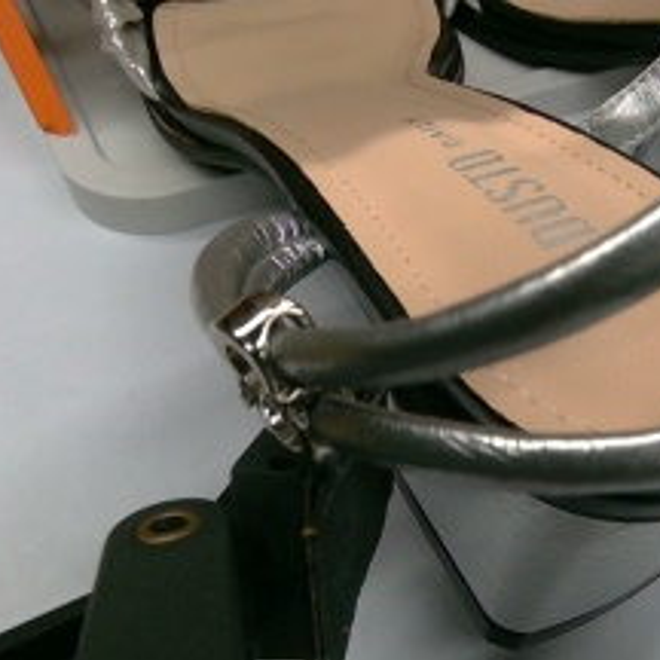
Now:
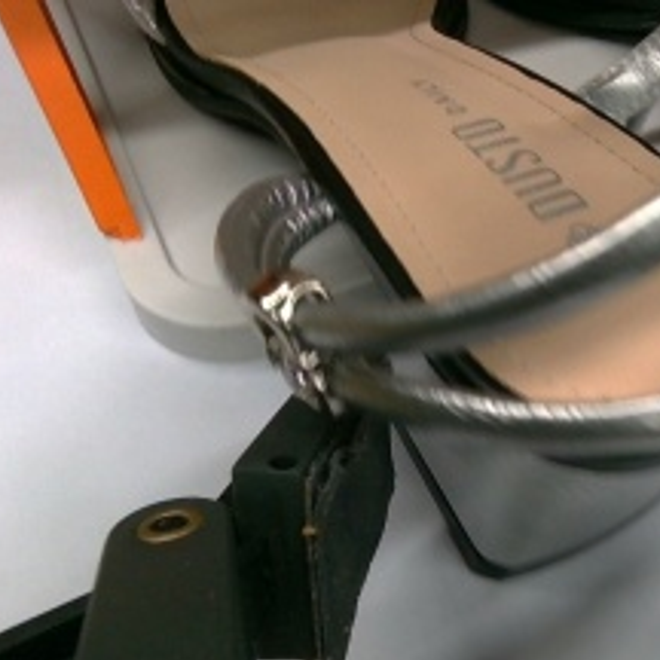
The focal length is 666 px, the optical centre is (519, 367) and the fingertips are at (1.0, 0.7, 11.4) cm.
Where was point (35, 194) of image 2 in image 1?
out of view
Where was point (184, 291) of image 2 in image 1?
[112, 173]
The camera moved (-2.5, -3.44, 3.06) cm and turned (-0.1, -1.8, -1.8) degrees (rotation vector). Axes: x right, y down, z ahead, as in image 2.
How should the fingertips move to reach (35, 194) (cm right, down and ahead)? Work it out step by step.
In image 1: out of view, so can't triangulate
Depth ≈ 15.2 cm
Right of the camera ≈ -11.2 cm
Down from the camera ≈ -4.0 cm
From the fingertips = (right, down, depth) − fingertips = (-11.2, -4.0, 15.2) − (1.0, 0.7, 11.4) = (-12.2, -4.7, 3.8) cm
Between the fingers? no
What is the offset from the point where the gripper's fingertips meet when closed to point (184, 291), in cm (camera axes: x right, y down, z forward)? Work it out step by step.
In image 1: (112, 173)
Lens distortion: small
With the camera's turn undone = (112, 173) rotated by (0.1, 1.8, 1.8) degrees = (146, 163)
Shift in y = 163 − 291 = -128 px
Pixels from centre = 163 − 367 = -204 px
Depth = (focal length × move down − pixels from centre × move ahead) / shift = (666 × (-3.44) − (-204) × 3.06) / (-128) = (-2291.04 − (-624.24)) / (-128) = -1666.8 / (-128) = 13.0 cm
Right of the camera = (x − centre x) × depth / focal length = (184 − 519) × 13.0 / 666 = -6.5 cm
Down from the camera = (y − centre y) × depth / focal length = (291 − 367) × 13.0 / 666 = -1.5 cm
From the fingertips = (right, down, depth) − fingertips = (-6.5, -1.5, 13.0) − (1.0, 0.7, 11.4) = (-7.5, -2.2, 1.6) cm
Between the fingers? no
